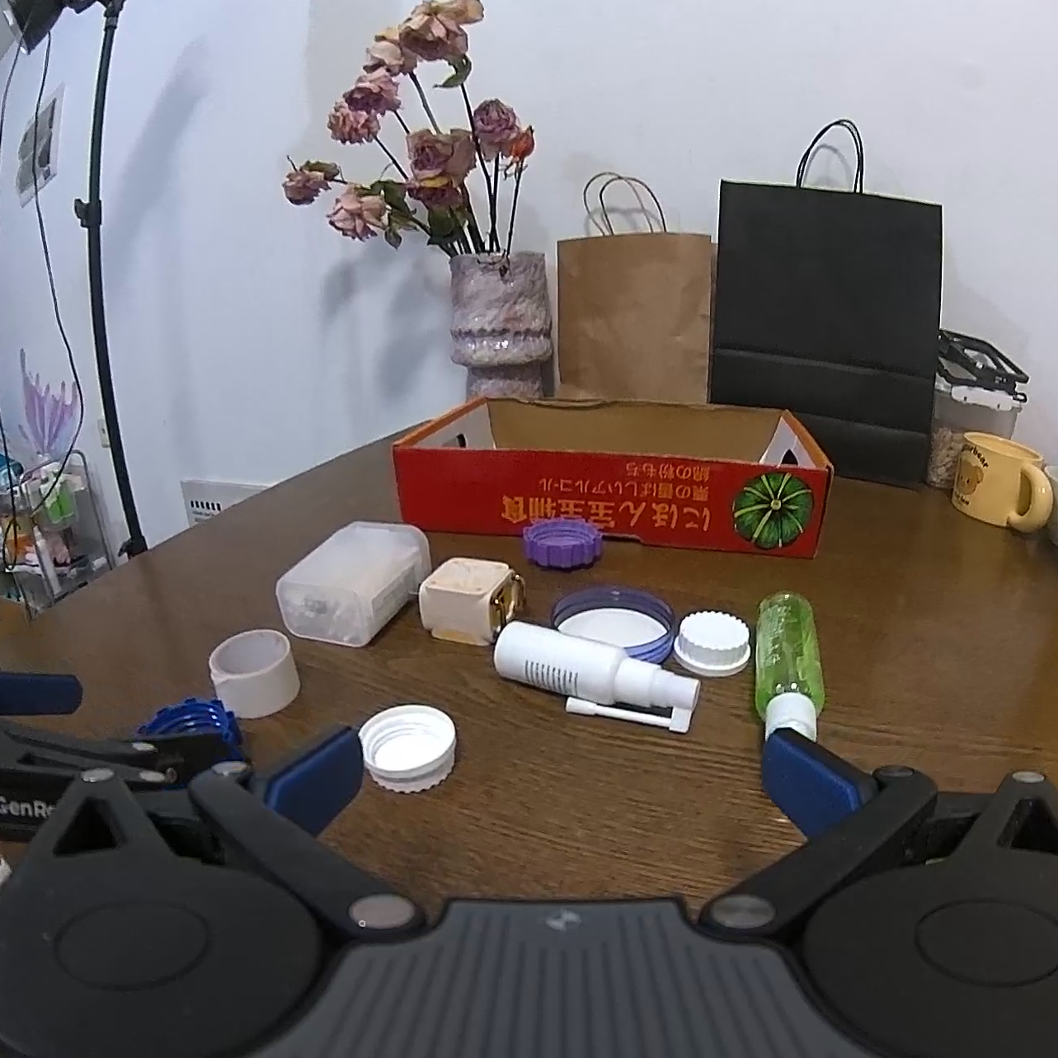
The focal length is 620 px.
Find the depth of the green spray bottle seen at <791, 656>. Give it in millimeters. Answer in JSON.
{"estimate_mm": 270}
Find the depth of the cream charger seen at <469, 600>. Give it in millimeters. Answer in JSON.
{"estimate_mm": 324}
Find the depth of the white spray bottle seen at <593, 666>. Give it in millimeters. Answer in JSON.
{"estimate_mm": 275}
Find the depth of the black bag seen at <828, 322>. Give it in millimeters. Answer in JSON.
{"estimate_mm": 578}
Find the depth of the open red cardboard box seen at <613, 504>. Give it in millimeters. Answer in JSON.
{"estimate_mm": 444}
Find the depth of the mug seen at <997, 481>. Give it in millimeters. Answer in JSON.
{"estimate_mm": 497}
